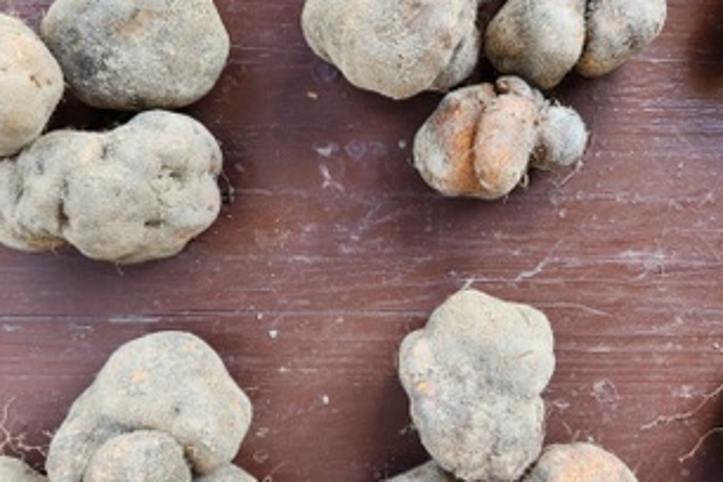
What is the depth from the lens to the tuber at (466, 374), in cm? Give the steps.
Edge pixels: (476, 289), (476, 481)
Physical span parallel to the image plane ~ 11.0 cm
Span in the image = 481 - 289 = 192 px
Focal length ~ 750 px
Distance = focal length * physical span / span in the image = 750 * 11.0 / 192 = 43.0 cm
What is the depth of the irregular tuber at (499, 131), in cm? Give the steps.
Edge pixels: (414, 136), (589, 136)
Physical span parallel to the image plane ~ 10.6 cm
Span in the image = 589 - 414 = 175 px
Distance = focal length * physical span / span in the image = 750 * 10.6 / 175 = 45.4 cm
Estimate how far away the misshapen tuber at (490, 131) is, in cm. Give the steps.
Edge pixels: (414, 136), (589, 136)
Physical span parallel to the image plane ~ 10.6 cm
Span in the image = 589 - 414 = 175 px
Distance = focal length * physical span / span in the image = 750 * 10.6 / 175 = 45.4 cm
